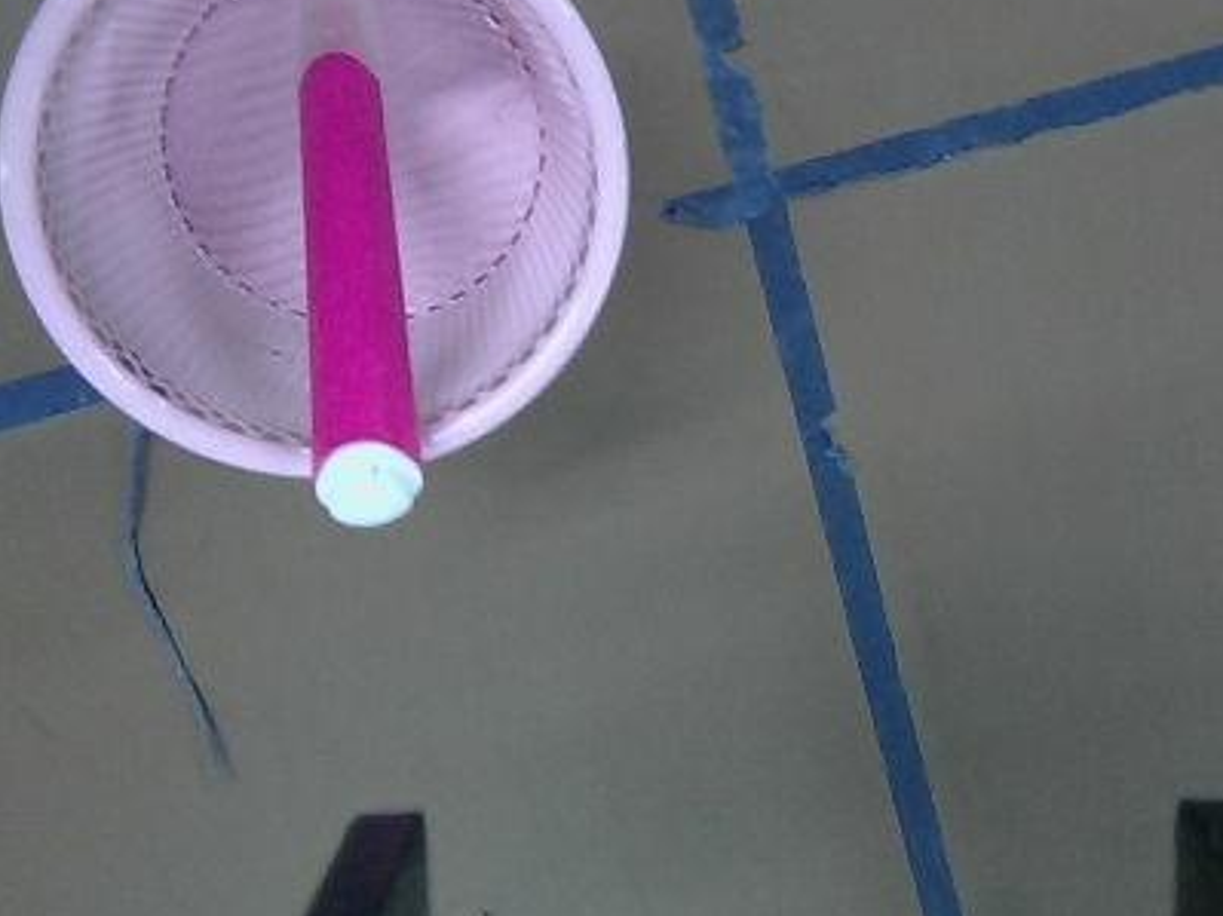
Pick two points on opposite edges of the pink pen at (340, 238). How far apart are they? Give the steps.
Physical span ≈ 1.4 cm
Opposite edges: (307, 240), (396, 236)
Span in pixels = √((396 − 307)² + (240 − 236)²) = 89 px
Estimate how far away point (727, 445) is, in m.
0.332
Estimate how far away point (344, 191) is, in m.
0.237
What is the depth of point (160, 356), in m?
0.229
